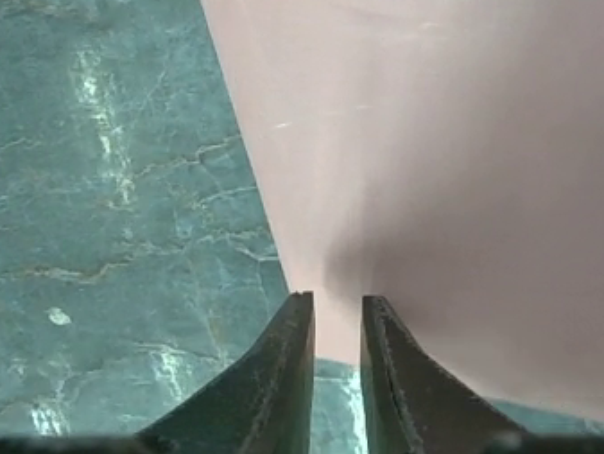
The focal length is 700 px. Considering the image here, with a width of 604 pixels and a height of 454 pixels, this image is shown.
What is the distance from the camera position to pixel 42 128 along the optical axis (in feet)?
0.617

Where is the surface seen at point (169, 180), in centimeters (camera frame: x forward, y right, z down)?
(18.2, -3.4, -1.2)

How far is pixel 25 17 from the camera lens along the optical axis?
0.173 metres

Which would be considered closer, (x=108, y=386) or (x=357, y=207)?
(x=357, y=207)

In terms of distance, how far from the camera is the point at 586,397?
0.549 ft

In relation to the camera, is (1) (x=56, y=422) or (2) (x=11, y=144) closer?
(2) (x=11, y=144)

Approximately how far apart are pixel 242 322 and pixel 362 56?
8.5cm

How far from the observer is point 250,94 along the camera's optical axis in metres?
0.162

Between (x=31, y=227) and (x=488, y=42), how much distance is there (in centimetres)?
14.0

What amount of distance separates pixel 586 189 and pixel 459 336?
0.159 ft

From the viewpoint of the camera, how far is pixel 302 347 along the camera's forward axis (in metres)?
0.115

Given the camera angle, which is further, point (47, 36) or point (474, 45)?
point (47, 36)

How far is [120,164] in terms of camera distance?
185 mm

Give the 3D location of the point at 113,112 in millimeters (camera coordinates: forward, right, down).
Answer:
(178, -47, -29)

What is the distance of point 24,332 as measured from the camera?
230 millimetres

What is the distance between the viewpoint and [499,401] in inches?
6.99

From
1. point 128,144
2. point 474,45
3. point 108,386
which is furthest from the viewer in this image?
point 108,386

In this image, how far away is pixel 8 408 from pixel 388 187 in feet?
0.562

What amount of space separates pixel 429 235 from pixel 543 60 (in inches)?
1.85

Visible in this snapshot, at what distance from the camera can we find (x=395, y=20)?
140 mm

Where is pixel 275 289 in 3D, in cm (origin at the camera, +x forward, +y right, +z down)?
(18.8, -0.7, 1.7)

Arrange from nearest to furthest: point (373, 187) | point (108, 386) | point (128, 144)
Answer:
point (373, 187), point (128, 144), point (108, 386)
